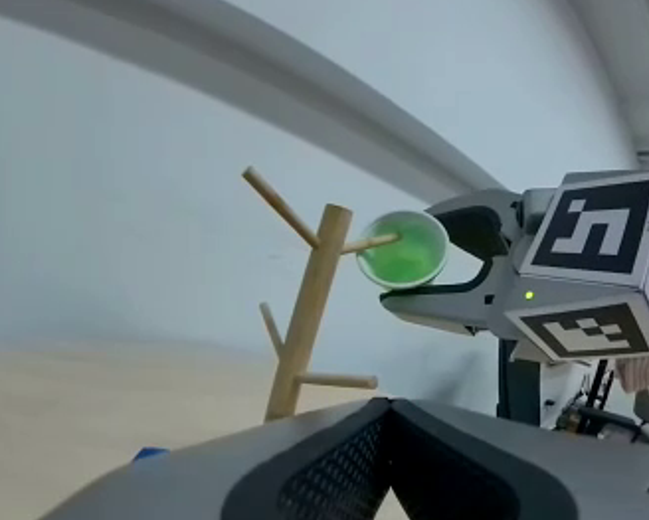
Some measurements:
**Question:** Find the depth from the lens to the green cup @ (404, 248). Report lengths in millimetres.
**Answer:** 238 millimetres.

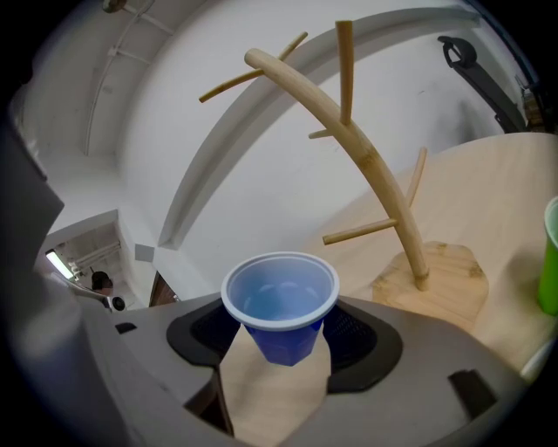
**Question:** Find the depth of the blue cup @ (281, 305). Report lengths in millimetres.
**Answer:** 100 millimetres.

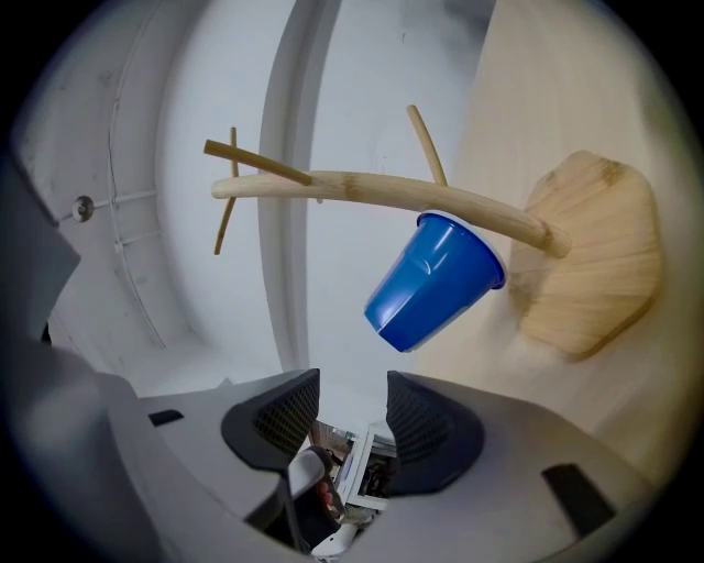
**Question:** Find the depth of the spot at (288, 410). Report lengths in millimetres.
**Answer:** 65 millimetres.

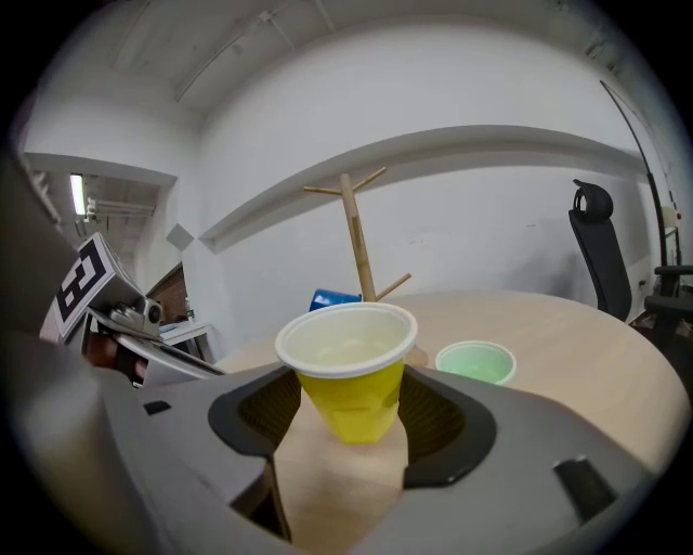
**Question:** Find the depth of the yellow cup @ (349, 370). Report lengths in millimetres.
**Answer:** 71 millimetres.

